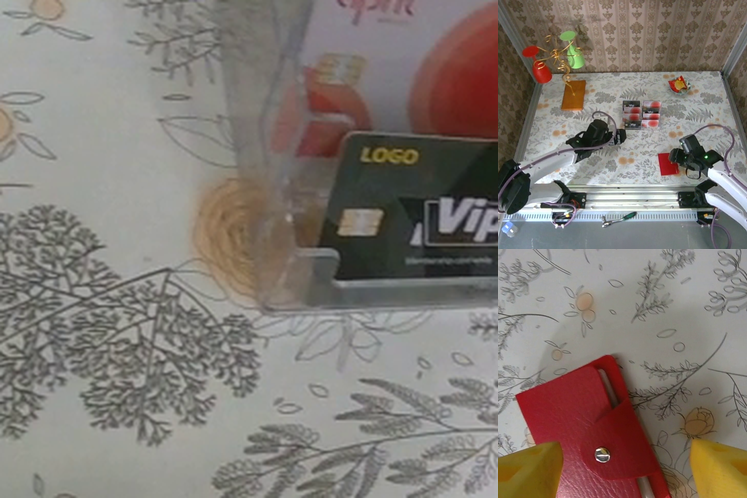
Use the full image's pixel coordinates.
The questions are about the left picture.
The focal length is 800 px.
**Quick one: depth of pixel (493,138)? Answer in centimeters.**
22.7 cm

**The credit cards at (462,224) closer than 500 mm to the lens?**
yes

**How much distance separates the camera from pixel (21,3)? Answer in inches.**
9.6 in

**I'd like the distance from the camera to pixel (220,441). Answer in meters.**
0.206 m

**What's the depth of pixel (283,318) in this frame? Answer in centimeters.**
22.5 cm

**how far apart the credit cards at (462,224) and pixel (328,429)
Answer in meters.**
0.068 m

